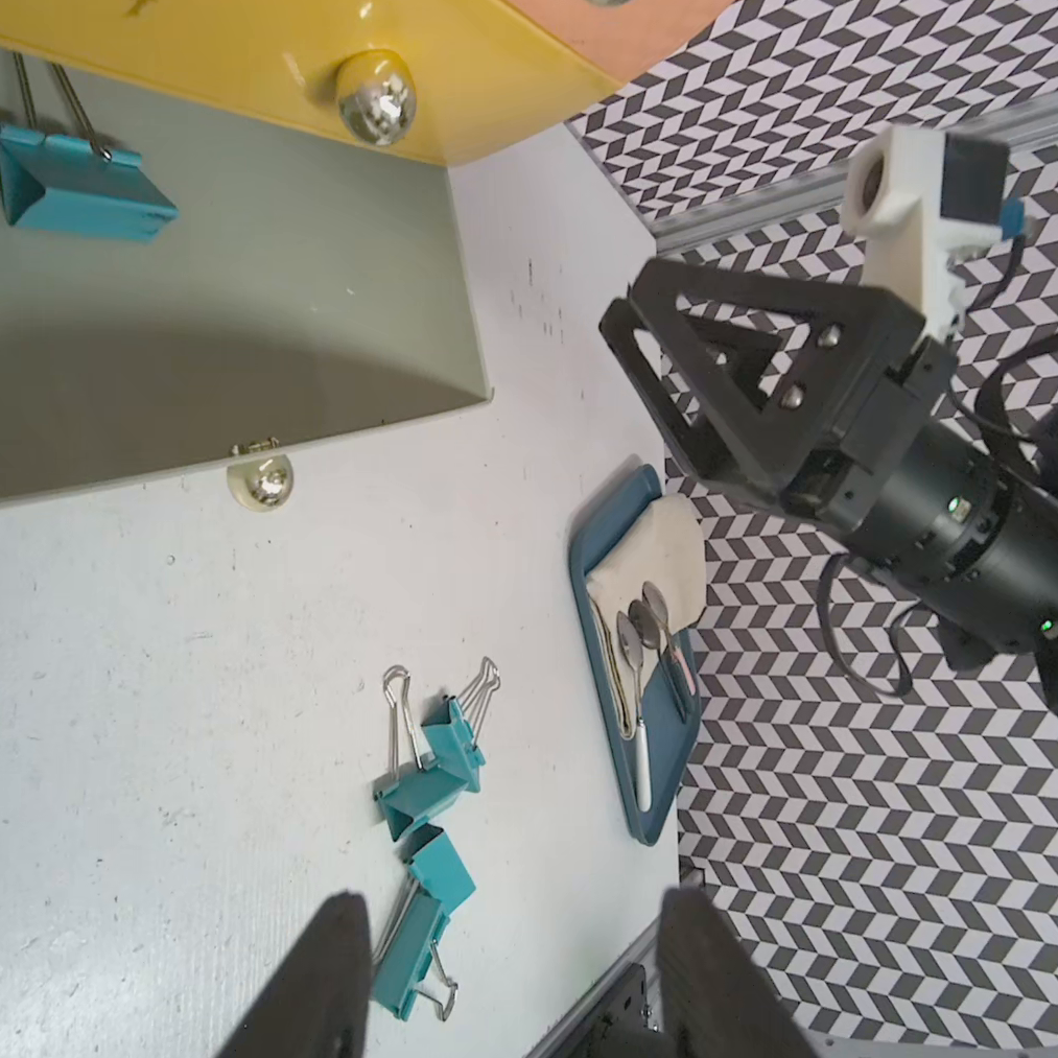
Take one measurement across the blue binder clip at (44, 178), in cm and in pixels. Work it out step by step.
Physical size ≈ 4.0 cm
Edge pixels: (5, 213), (96, 134)
Size in pixels = √((96 - 5)² + (213 - 134)²) = 121 px
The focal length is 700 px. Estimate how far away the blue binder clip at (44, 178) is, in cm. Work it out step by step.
Depth = focal length × physical size / size in pixels = 700 × 4.0 / 121 = 23.1 cm
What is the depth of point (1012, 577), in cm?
25.9
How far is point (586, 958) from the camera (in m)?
0.58
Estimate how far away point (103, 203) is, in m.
0.23
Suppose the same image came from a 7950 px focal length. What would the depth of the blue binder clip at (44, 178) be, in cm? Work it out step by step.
Depth = focal length × physical size / size in pixels = 7950 × 4.0 / 121 = 262.8 cm
